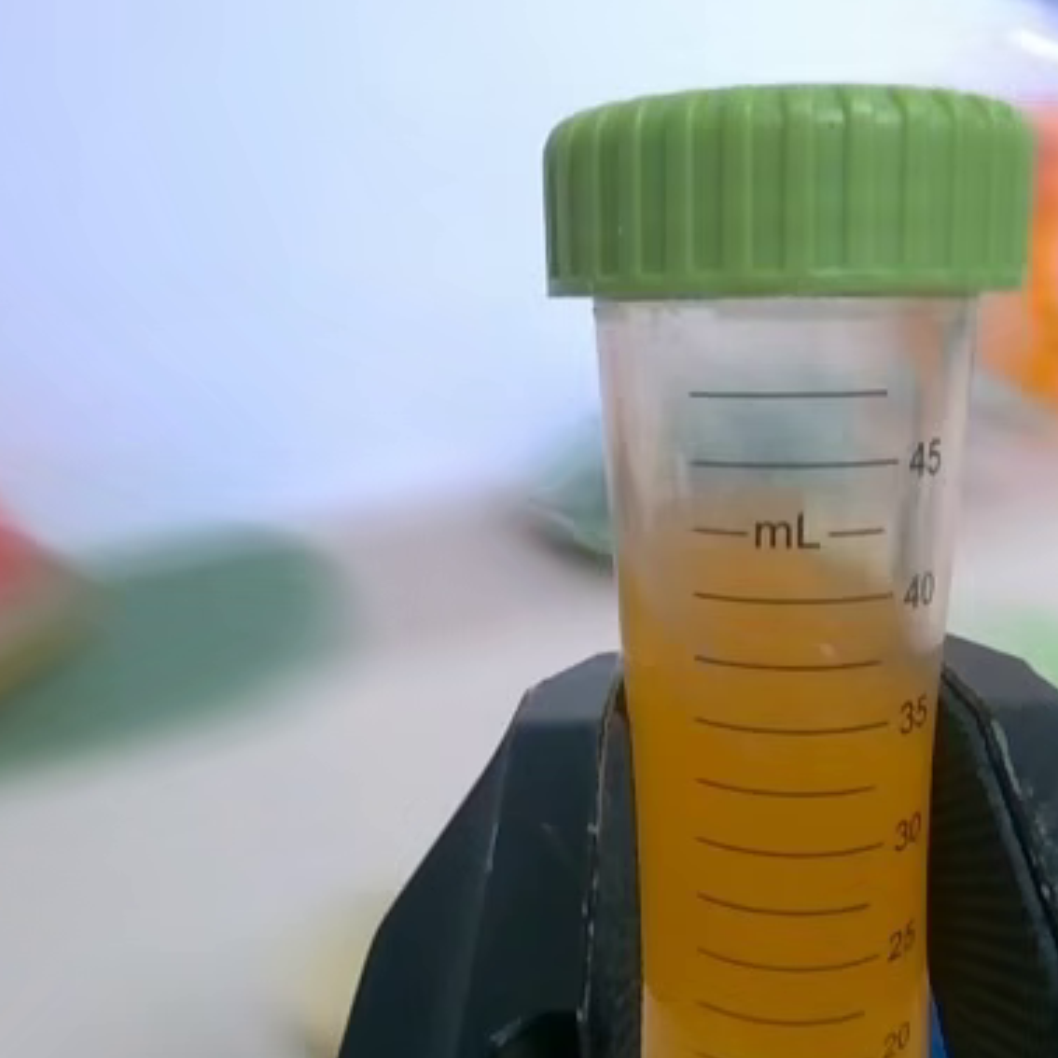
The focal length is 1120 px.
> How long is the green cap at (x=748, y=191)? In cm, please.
3.2
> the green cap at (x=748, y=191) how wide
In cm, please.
1.2
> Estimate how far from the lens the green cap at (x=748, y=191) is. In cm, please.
6.6
